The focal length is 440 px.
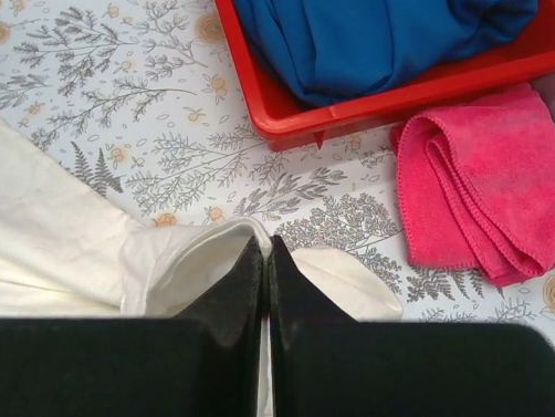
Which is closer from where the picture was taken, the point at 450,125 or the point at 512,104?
the point at 450,125

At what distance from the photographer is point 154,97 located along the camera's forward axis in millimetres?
410

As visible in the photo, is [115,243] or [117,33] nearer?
[115,243]

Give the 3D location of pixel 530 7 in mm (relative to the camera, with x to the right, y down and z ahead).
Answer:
(222, -177, 374)

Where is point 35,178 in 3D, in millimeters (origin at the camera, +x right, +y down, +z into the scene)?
(-209, -26, 368)

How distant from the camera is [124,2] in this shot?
1.440 feet

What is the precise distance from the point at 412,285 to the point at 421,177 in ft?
0.304

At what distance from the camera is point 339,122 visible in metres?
0.329

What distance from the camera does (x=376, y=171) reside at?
1.308ft

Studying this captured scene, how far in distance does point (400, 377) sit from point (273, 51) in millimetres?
364

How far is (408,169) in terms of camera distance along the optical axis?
37.7cm

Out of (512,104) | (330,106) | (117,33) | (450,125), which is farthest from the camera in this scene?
(117,33)

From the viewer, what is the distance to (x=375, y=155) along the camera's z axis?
403mm

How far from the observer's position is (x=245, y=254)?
12.1cm

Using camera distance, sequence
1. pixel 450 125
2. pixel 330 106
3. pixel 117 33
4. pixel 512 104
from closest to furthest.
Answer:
pixel 330 106 → pixel 450 125 → pixel 512 104 → pixel 117 33

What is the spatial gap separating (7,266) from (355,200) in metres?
0.293

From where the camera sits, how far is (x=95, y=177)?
0.386 meters

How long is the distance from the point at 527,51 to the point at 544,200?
0.148m

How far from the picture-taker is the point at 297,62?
35.6 cm

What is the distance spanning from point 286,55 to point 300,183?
11.1cm

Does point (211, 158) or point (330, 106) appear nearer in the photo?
point (330, 106)

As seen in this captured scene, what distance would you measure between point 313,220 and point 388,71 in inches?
5.45

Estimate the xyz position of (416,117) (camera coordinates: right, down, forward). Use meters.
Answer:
(0.114, -0.075, 0.357)
